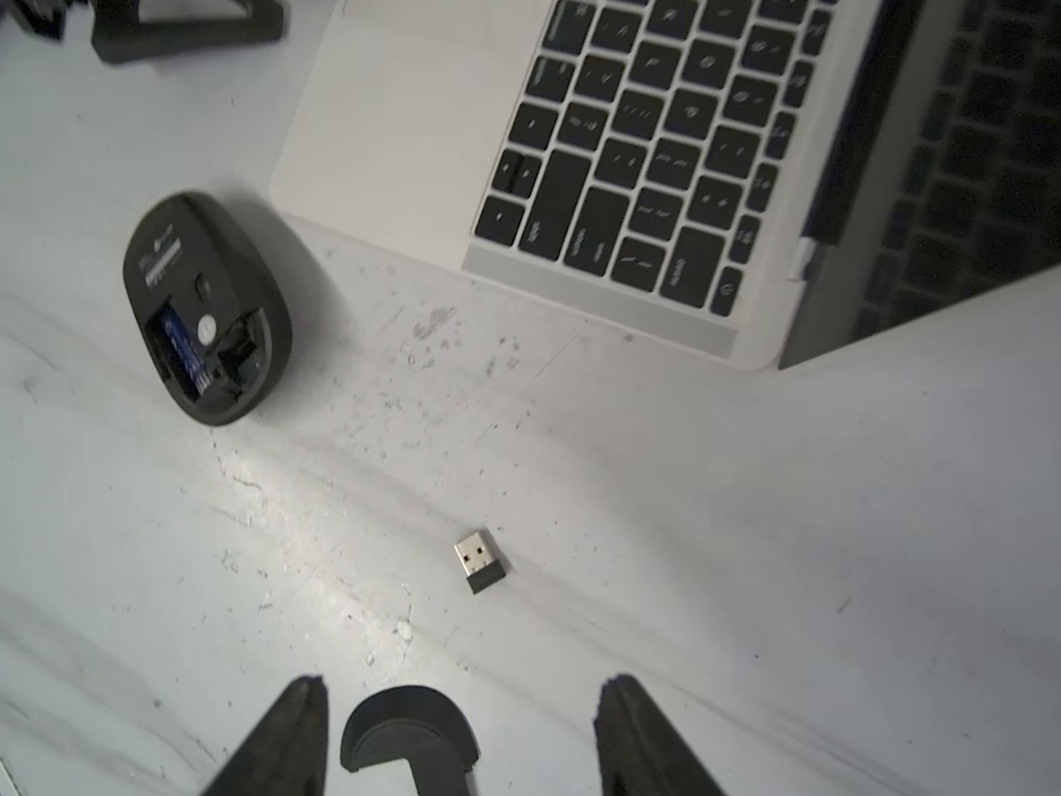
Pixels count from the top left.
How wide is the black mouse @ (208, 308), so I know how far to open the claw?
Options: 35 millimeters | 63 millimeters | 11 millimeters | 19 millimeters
63 millimeters
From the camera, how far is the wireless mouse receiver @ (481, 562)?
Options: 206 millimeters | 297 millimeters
206 millimeters
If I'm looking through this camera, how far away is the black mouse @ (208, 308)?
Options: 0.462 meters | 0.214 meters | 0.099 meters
0.214 meters
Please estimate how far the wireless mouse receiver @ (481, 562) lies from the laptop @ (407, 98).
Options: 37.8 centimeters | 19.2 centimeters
19.2 centimeters
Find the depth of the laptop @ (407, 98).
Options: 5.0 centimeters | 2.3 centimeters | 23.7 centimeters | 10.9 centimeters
23.7 centimeters
